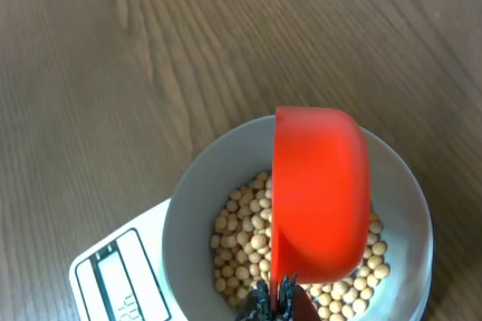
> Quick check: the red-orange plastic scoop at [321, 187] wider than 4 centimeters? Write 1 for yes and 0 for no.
0
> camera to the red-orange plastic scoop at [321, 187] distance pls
Looks like 10.6 centimeters.
